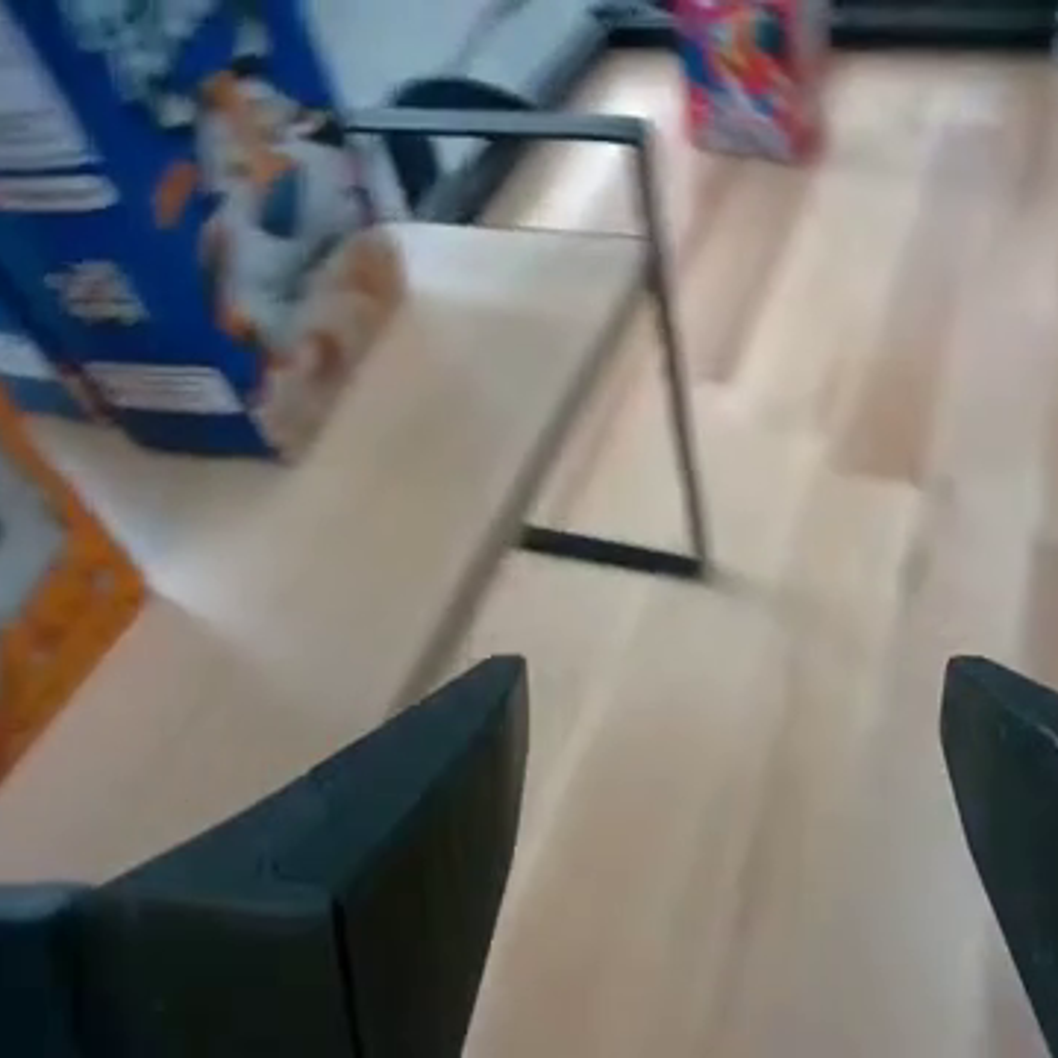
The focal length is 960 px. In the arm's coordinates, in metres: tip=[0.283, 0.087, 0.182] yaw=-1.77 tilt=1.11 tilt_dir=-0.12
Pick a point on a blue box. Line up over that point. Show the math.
Blue box: pixel (116, 127)
Spot straight below the gripper: below the image
Offset right in the image ≈ -0.098 m
Offset up in the image ≈ 0.098 m
Image right, in the arm's axes = (cos(yaw), sin(yaw)) = (cos(-1.77), sin(-1.77)) = (-0.198, -0.980)
Image up, in the arm's axes = (-sin(yaw), cos(yaw)) = (0.980, -0.198)
Move = offset right × image right + offset up × image up = -0.098 × (-0.198, -0.980) + 0.098 × (0.980, -0.198) = (0.115, 0.077) m
Target = tip + move = (0.283, 0.087) + (0.115, 0.077) = (0.398, 0.164) m
Length of the move = √(0.115² + 0.077²) = 0.138 m
Already lined up (within 0.02 m)? 0.138 ≥ 0.02, so no
